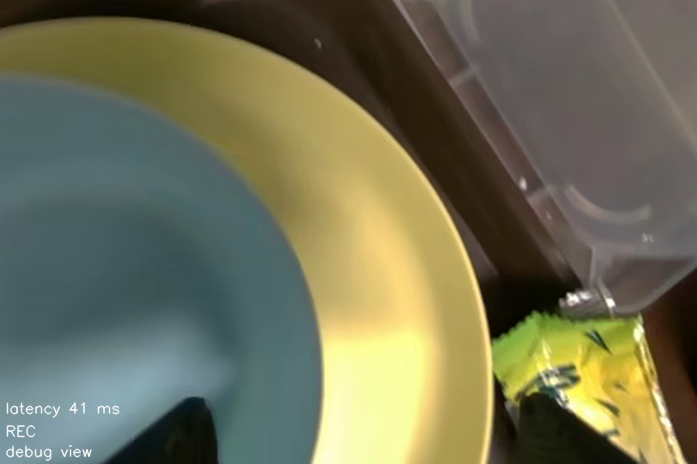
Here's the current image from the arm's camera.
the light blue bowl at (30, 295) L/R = left
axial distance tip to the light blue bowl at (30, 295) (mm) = 49
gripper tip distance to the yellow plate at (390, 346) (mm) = 64
